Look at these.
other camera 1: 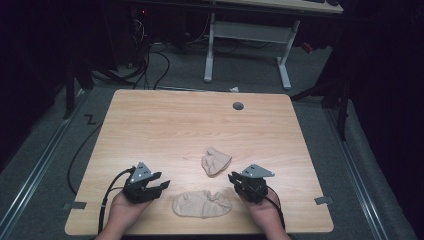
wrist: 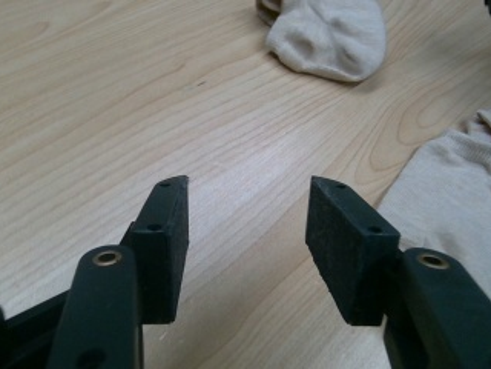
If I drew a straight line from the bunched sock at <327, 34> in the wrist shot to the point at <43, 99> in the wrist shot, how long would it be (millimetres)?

182 millimeters

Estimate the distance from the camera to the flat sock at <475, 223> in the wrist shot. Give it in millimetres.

174 millimeters

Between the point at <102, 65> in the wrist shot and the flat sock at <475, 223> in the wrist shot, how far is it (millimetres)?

228 millimeters

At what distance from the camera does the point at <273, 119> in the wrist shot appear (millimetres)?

199 millimeters

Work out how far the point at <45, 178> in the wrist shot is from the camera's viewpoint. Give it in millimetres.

154 millimeters

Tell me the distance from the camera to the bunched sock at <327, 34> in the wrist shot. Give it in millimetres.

225 millimeters

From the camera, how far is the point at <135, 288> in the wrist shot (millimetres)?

60 millimeters

